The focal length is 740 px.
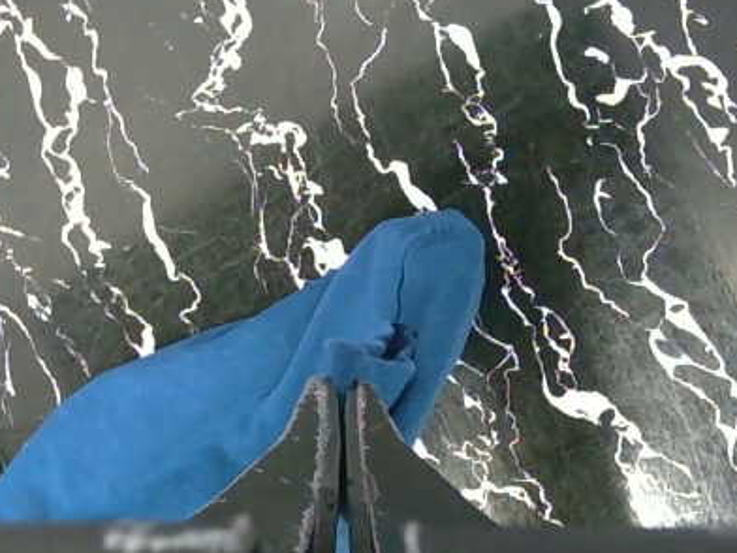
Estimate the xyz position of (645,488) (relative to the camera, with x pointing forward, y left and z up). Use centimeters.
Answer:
(35.7, -13.5, -10.3)

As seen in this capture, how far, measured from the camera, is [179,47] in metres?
0.412

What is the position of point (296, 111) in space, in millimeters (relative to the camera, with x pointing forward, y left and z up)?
(397, 39, 88)

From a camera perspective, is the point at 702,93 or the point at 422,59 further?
the point at 422,59

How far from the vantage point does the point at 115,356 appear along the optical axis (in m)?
0.427

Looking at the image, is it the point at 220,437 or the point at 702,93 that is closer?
the point at 702,93

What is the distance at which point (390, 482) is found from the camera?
9.2 cm

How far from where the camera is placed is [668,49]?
35.1 centimetres

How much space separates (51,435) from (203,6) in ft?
0.845

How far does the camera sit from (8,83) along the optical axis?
44.0 centimetres

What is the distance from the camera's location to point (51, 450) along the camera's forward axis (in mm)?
414

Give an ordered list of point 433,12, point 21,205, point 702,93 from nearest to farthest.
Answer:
point 702,93, point 433,12, point 21,205

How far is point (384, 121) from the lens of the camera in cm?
38.5

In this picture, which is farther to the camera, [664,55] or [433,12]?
[433,12]

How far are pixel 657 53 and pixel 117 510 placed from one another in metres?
0.364

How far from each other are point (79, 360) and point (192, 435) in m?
0.095

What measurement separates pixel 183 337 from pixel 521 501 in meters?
0.204

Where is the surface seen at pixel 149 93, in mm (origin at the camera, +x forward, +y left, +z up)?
(417, 124, 104)

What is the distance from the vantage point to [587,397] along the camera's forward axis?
14.30 inches

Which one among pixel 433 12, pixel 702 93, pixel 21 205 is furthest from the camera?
pixel 21 205

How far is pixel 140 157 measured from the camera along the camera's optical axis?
420mm

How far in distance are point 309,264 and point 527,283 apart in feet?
0.377

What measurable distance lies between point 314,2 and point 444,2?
6.9 cm
